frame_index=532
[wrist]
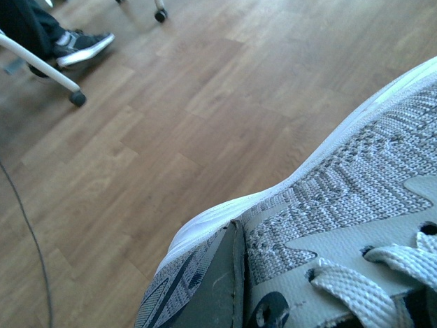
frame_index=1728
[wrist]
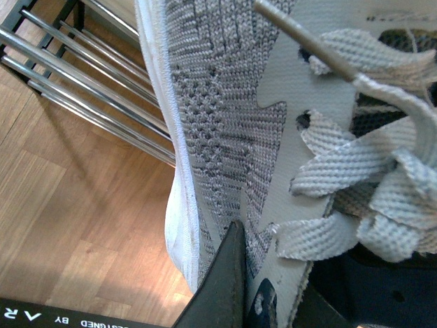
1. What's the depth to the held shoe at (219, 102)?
87 mm
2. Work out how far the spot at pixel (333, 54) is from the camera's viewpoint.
61 mm
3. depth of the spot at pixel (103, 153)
696 mm
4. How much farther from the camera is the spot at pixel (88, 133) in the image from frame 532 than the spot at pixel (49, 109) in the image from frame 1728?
353 mm
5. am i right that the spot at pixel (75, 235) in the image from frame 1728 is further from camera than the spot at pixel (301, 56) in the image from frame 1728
yes
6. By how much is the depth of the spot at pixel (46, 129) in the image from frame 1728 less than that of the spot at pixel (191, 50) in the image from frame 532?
441 mm
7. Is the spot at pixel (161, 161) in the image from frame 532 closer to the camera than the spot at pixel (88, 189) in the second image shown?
no
